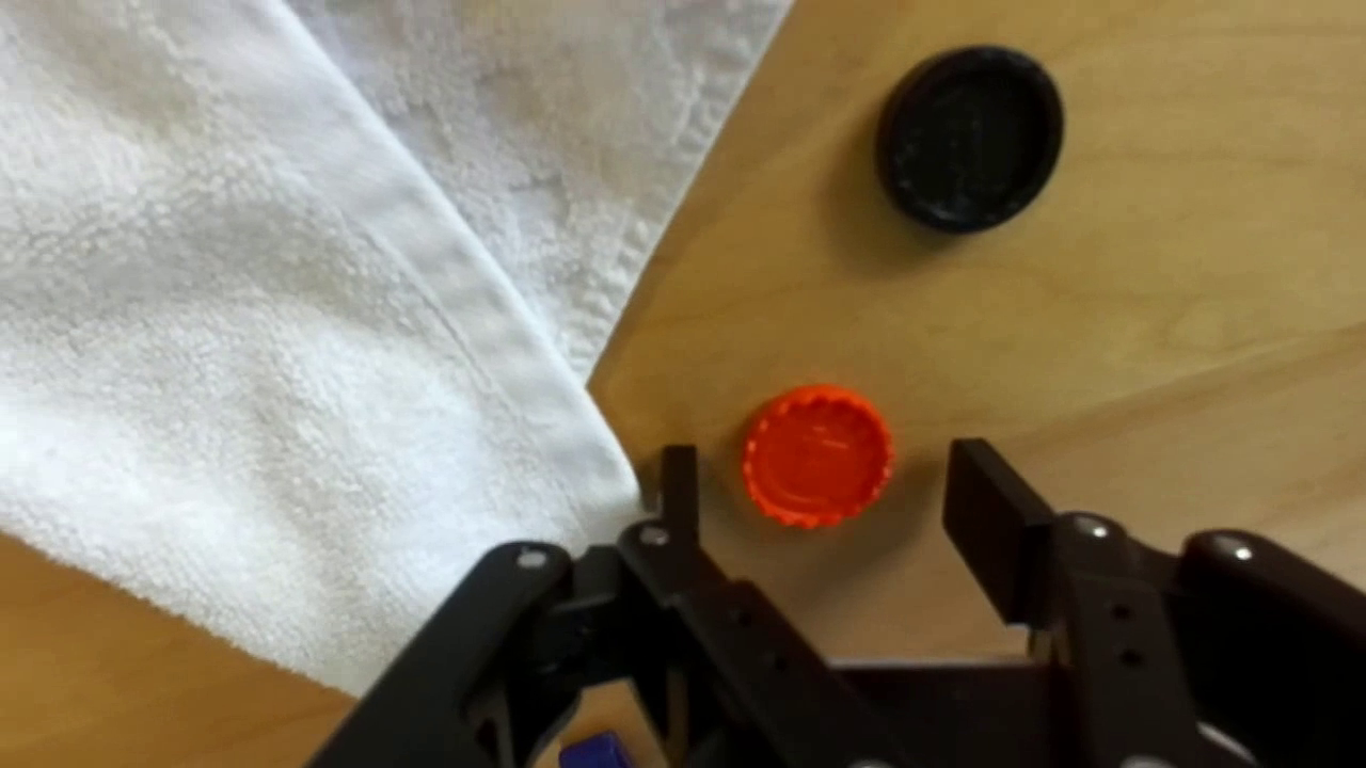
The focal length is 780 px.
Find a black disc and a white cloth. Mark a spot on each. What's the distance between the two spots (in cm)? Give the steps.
Black disc: at (971, 140), depth ≈ 13.4 cm
White cloth: at (321, 268), depth ≈ 12.8 cm
Offset in the image plane ≈ 11.1 cm
Depth offset = 13.4 - 12.8 = 0.6 cm
Straight-line distance = √(offset in the image plane² + depth offset²) = √(11.1² + 0.6²) = 11.1 cm
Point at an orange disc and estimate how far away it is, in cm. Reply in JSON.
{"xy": [817, 458], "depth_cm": 16.2}
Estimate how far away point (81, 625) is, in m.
0.17
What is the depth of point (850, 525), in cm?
17.6
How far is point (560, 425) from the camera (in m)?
0.14
